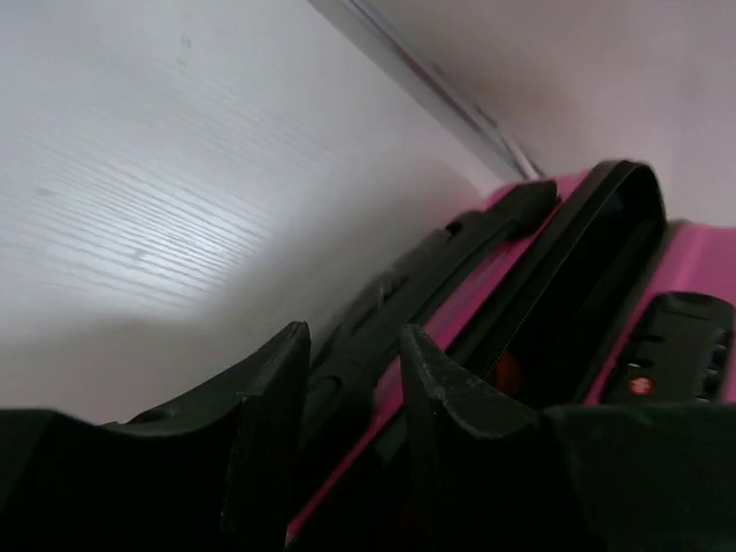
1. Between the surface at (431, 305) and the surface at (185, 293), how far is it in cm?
The distance is about 11.5 centimeters.
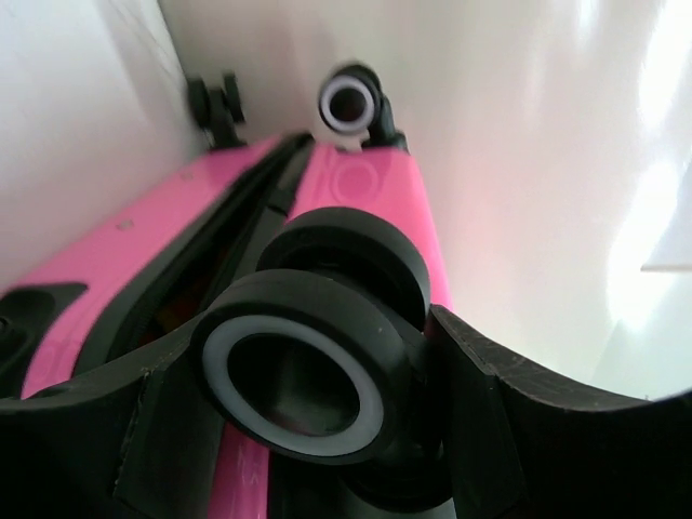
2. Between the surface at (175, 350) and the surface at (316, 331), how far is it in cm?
The distance is about 3.3 centimeters.
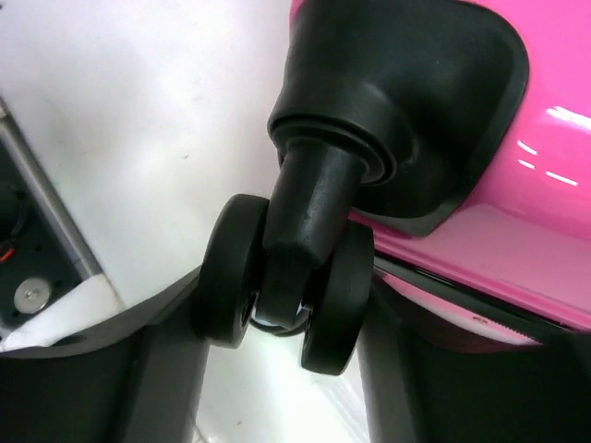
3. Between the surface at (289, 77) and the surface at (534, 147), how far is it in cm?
The distance is about 6.9 centimeters.
